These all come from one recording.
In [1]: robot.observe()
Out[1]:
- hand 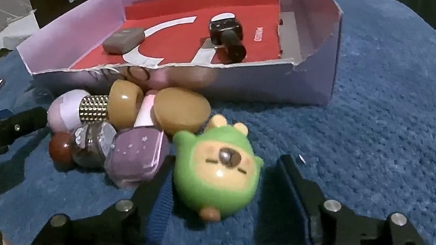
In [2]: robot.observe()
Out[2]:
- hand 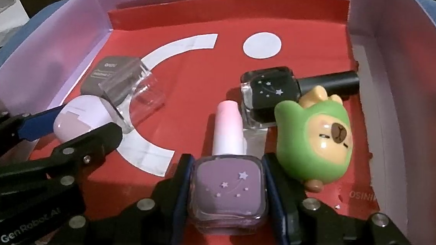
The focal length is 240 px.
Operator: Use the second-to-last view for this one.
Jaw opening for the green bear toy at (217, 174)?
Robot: My estimate is 39 millimetres.
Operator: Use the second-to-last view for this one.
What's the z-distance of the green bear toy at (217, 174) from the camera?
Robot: Depth: 94 millimetres.
